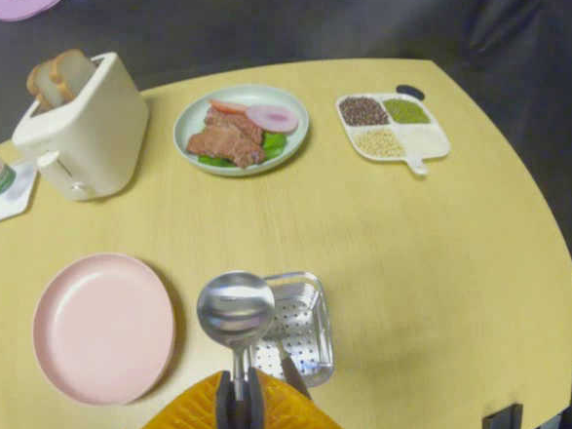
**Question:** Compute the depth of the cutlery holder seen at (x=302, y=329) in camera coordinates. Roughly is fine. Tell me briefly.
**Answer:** It's 30 centimeters away.

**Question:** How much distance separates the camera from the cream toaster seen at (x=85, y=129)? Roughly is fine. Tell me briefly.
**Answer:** The depth is 32 centimeters.

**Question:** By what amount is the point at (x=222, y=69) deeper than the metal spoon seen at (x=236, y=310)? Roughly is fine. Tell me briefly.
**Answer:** Depth difference is 50 centimeters.

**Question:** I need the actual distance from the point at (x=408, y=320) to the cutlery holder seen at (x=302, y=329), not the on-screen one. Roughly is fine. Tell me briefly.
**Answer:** Around 12 centimeters.

